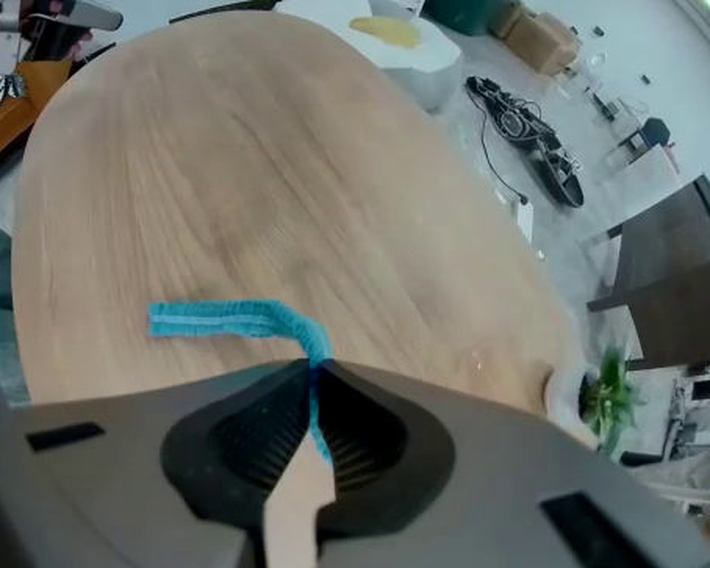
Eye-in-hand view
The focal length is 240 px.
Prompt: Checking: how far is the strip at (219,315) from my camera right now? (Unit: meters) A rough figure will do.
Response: 0.14

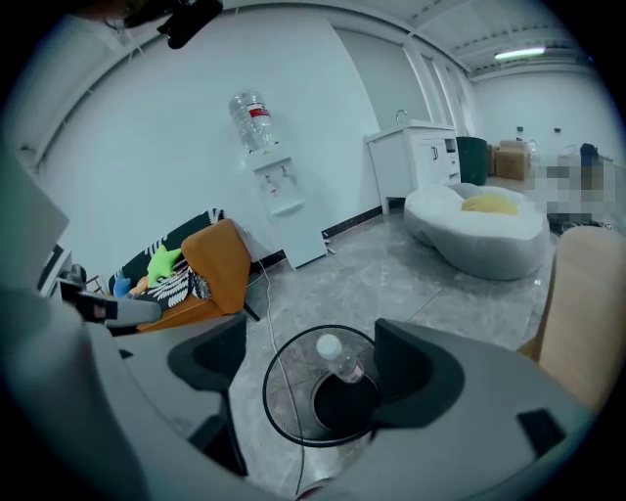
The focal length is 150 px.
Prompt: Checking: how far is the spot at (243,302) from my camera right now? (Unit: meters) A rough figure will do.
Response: 0.66

